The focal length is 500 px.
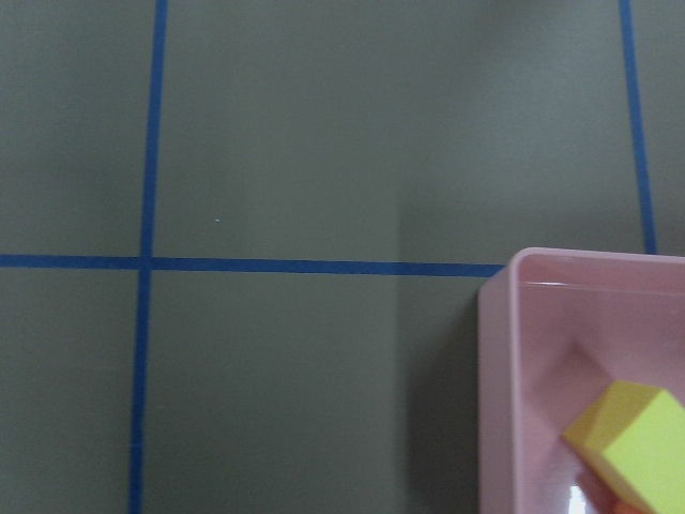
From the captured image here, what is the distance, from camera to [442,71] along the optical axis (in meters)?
0.42

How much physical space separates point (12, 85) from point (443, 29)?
14.45 inches

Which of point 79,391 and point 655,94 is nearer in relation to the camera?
point 79,391

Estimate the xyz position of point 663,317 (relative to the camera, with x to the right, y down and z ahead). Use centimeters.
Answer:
(25.2, 4.6, 38.9)

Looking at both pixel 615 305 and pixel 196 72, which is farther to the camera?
pixel 196 72

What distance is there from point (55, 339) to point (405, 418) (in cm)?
28.0

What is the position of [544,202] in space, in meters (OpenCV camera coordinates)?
(0.163, -0.046, 0.402)

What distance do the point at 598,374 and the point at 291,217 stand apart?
27.0cm

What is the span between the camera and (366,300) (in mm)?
393

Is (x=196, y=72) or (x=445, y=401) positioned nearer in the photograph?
(x=445, y=401)

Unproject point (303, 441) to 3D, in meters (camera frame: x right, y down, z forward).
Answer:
(-0.030, 0.139, 0.379)

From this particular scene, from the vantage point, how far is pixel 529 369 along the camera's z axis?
0.38 m

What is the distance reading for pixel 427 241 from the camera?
1.308 feet

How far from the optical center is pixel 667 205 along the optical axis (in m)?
0.40

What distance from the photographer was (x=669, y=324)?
15.30 inches

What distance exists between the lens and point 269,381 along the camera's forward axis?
385mm

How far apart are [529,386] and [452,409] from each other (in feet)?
0.20

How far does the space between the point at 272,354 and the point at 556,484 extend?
236 mm

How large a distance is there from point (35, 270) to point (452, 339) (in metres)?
0.34

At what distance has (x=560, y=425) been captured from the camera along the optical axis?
37.9cm

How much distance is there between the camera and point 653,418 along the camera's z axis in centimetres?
32.0
